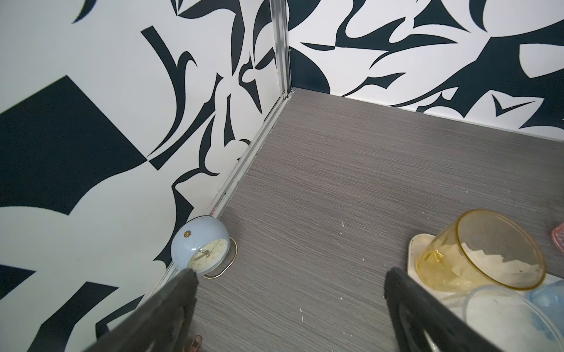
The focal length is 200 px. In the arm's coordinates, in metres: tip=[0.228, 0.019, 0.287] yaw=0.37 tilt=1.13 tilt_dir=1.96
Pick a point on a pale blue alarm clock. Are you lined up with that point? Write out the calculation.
Pale blue alarm clock: at (200, 241)
Going straight down, the gripper lands at: (294, 318)
Offset right in the image ≈ -0.136 m
Offset up in the image ≈ 0.085 m
Image right, in the arm's axes = (cos(yaw), sin(yaw)) = (cos(0.37), sin(0.37)) = (0.932, 0.362)
Image up, in the arm's axes = (-sin(yaw), cos(yaw)) = (-0.362, 0.932)
Move = offset right × image right + offset up × image up = -0.136 × (0.932, 0.362) + 0.085 × (-0.362, 0.932) = (-0.158, 0.030) m
Goal = tip + move = (0.228, 0.019) + (-0.158, 0.030) = (0.070, 0.049) m
Distance to move = √((-0.158)² + 0.030²) = 0.161 m
Lined up (within 0.02 m)? 0.161 ≥ 0.02, so no
